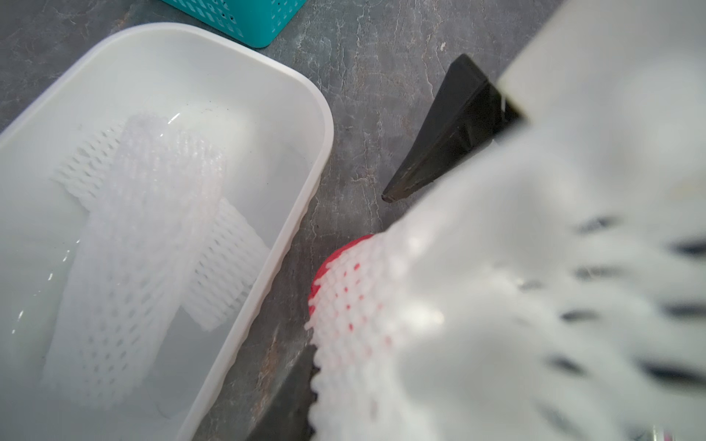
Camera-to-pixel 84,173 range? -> About 162mm
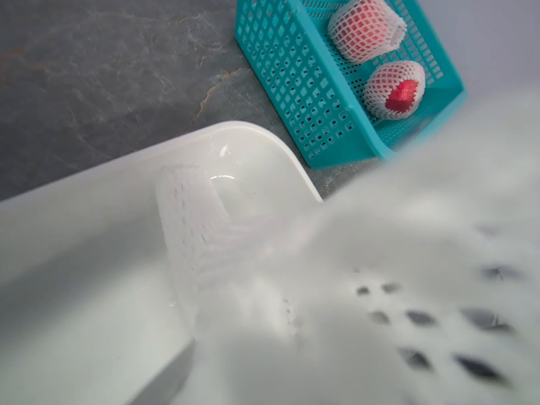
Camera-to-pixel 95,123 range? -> About 177mm
